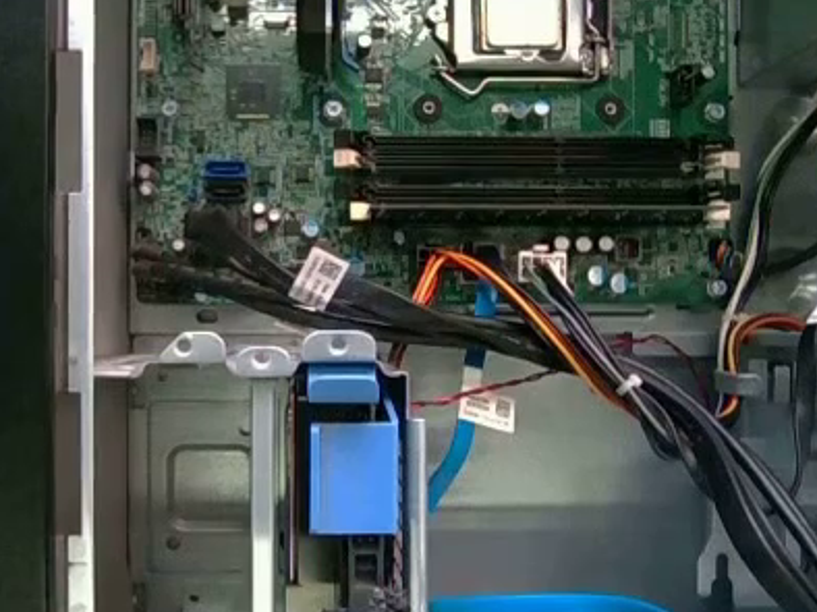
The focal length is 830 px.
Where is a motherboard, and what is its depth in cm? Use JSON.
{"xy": [426, 32], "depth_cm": 33.4}
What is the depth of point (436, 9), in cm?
33.2
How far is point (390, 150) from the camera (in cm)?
32.6
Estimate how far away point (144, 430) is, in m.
0.345
